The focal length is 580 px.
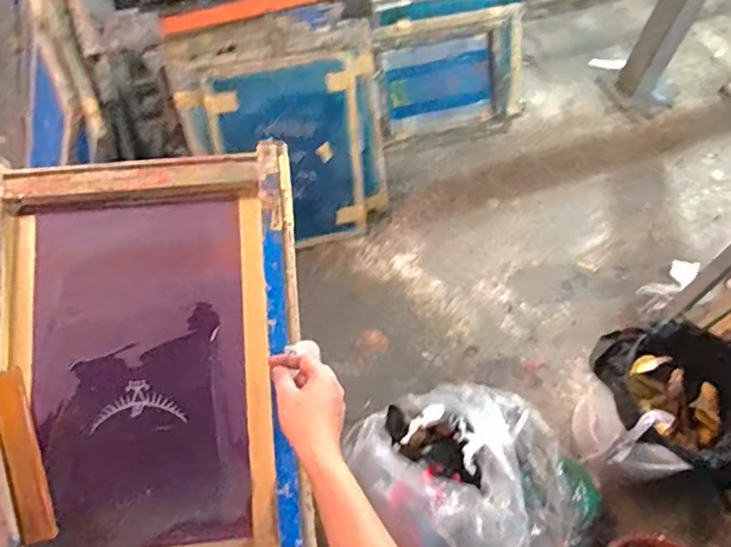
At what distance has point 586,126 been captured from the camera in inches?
80.91

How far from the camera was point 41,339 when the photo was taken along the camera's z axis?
691 mm

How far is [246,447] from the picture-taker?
68.1cm

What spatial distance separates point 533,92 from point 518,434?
1.292m

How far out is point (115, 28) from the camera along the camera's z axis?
141.6cm

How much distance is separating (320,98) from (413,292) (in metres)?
0.599

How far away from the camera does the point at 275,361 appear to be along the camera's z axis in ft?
2.149

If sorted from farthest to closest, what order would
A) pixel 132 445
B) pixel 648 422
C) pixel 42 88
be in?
pixel 42 88 → pixel 648 422 → pixel 132 445

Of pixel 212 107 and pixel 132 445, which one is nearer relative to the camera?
pixel 132 445

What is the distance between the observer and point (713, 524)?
1.327m

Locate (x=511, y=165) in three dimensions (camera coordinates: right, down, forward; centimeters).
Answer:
(48.6, -36.0, 195.9)

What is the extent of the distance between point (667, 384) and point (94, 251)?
1.222 meters

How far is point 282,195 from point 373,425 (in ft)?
2.769

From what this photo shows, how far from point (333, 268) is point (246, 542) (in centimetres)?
111.1

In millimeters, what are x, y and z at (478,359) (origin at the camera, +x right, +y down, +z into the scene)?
(311, 239, 1605)

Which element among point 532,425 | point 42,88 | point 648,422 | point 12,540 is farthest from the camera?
point 42,88

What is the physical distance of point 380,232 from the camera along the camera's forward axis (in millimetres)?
1798

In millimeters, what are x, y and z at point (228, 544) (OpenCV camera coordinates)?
(-155, 309, 646)

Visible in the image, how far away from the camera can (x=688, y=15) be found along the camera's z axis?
1847mm

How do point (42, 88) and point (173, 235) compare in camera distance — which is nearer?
point (173, 235)

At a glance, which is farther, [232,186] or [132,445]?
[232,186]

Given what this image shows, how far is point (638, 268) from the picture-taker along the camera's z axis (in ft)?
5.919

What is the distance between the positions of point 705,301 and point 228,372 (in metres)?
1.251
